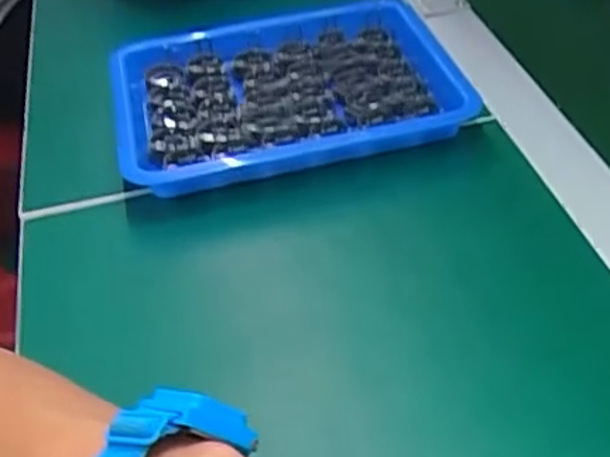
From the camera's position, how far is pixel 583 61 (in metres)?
1.063

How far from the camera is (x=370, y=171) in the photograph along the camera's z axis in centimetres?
50.6

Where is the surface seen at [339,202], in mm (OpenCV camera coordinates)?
(21, -15, 490)

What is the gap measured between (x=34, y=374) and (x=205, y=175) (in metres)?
0.171

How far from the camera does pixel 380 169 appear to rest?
1.656 ft

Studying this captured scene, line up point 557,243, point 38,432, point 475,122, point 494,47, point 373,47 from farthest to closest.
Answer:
point 494,47 > point 373,47 > point 475,122 > point 557,243 > point 38,432

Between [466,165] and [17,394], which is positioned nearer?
[17,394]

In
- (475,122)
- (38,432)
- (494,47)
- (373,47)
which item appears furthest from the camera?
(494,47)

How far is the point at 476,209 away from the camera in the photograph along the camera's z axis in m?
0.476

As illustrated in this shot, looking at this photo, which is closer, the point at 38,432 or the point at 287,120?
the point at 38,432

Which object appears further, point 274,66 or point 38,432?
point 274,66

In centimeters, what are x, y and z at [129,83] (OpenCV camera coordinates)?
(-12.7, -10.5, 59.9)

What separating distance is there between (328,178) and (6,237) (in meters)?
1.028

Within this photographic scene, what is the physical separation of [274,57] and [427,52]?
10.7cm

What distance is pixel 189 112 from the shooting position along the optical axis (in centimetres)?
55.4

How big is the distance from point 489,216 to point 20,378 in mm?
269

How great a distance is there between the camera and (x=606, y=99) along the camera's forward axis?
3.683 feet

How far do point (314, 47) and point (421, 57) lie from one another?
7.7cm

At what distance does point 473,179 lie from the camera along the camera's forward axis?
0.473m

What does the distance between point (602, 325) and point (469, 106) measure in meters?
0.148

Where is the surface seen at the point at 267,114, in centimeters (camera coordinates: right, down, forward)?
(-2.4, -7.4, 53.6)

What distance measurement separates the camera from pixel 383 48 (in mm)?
579

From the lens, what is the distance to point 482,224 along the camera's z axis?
1.571 feet
